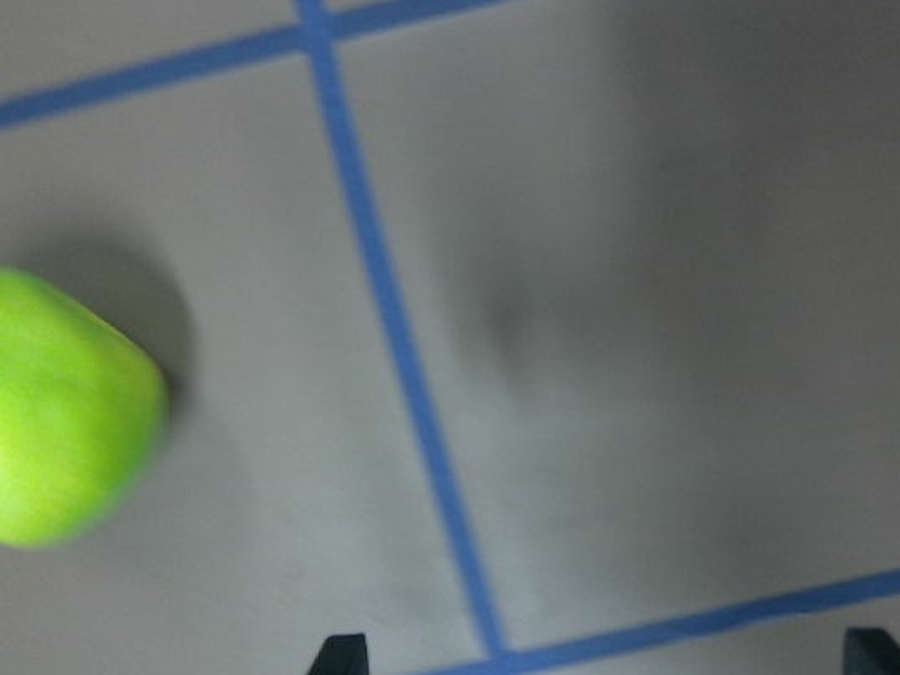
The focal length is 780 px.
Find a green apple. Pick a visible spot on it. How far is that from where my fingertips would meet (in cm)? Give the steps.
Where the fingertips would meet: at (601, 648), depth ≈ 16.0 cm
Green apple: at (84, 399), depth ≈ 24.8 cm
Ahead = object depth - fingertip depth = 24.8 - 16.0 = 8.8 cm
Right of the fingertips ≈ -15.8 cm
Down from the fingertips ≈ -4.8 cm
Straight-line distance = sqrt(ahead^2 + right^2 + down^2) = sqrt(8.8^2 + (-15.8)^2 + (-4.8)^2) = 18.7 cm
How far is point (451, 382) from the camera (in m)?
0.290
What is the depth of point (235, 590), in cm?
30.3
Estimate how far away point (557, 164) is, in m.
0.277
